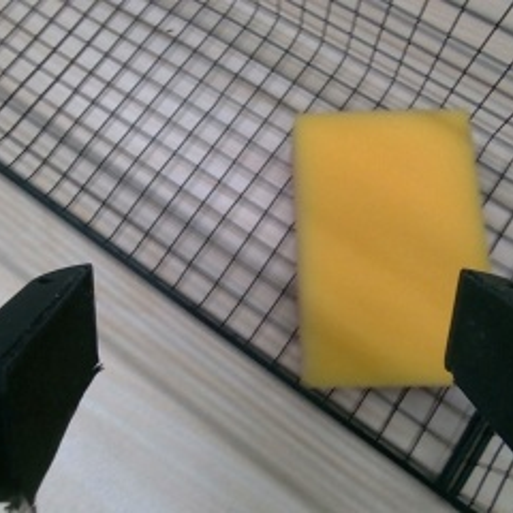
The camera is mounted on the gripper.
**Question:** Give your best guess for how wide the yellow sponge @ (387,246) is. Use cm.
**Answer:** approximately 7.0cm

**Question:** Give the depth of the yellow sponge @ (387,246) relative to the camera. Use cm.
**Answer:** approximately 17.4cm

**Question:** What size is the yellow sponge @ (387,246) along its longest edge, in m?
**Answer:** approximately 0.107m

